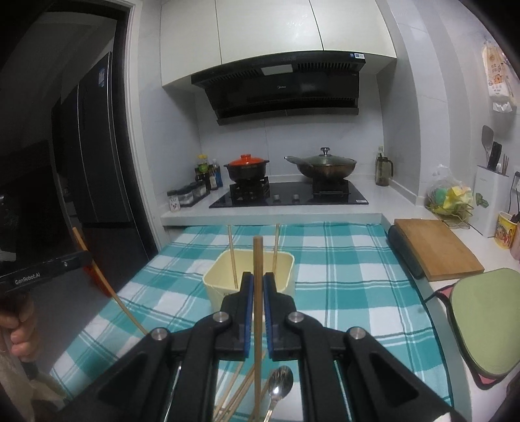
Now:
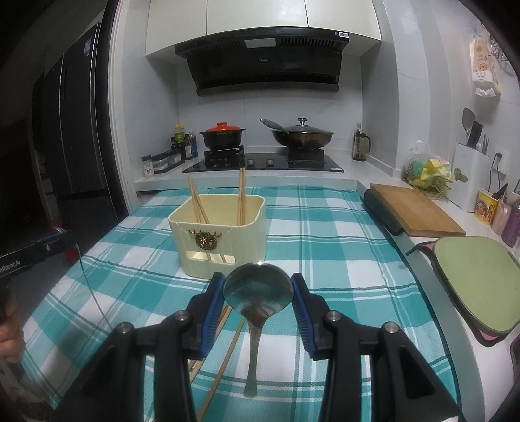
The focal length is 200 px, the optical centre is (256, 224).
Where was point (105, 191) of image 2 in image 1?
[132, 224]
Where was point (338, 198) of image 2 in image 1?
[363, 234]
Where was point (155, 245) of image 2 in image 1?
[187, 291]
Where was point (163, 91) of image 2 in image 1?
[184, 121]
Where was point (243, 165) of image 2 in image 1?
[269, 196]
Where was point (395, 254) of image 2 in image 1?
[415, 297]
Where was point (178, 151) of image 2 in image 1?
[203, 182]
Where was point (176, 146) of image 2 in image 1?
[201, 177]
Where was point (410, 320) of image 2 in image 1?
[421, 365]
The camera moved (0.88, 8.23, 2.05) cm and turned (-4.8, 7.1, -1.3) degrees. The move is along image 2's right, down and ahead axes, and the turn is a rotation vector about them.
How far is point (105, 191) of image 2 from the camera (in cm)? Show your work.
In image 1: (132, 224)
Lens distortion: too large to triangulate
Estimated depth: about 83.4 cm
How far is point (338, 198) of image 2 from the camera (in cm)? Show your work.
In image 1: (363, 234)
Lens distortion: too large to triangulate
Estimated depth: about 68.5 cm
